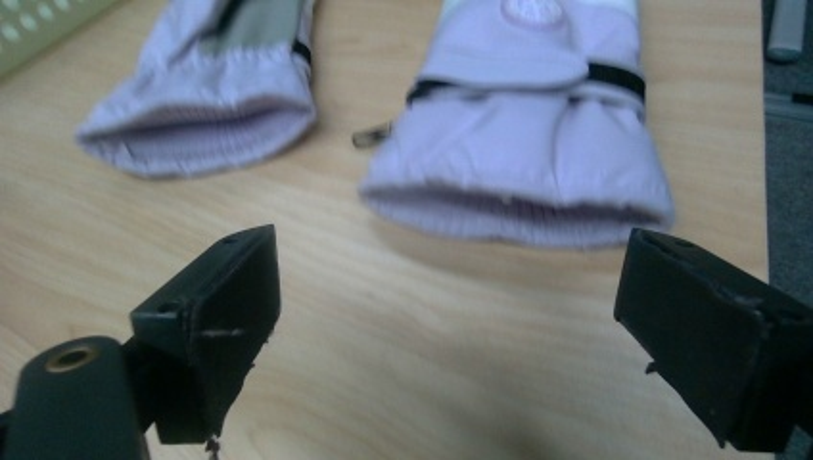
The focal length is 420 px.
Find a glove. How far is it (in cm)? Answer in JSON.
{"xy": [209, 110], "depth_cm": 20.2}
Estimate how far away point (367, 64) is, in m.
0.259
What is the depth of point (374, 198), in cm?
17.8
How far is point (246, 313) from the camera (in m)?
0.078
